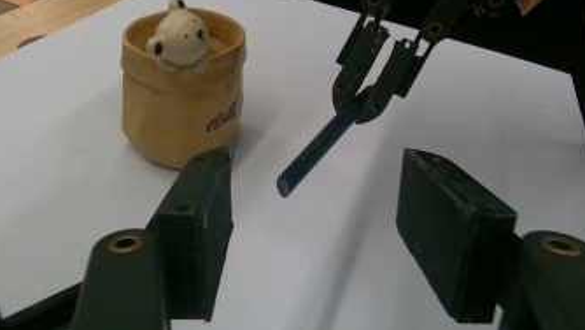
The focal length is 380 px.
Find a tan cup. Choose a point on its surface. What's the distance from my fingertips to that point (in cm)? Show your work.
Where the fingertips would meet: pixel (312, 178), depth ≈ 11.2 cm
Tan cup: pixel (184, 102), depth ≈ 21.9 cm
Ahead = object depth - fingertip depth = 21.9 - 11.2 = 10.7 cm
Right of the fingertips ≈ -6.4 cm
Down from the fingertips ≈ -4.2 cm
Total distance = √(ahead² + right² + down²) = √(10.7² + (-6.4)² + (-4.2)²) = 13.2 cm
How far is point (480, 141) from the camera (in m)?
0.32
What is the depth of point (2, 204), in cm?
21.8
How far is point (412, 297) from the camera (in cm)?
21.1
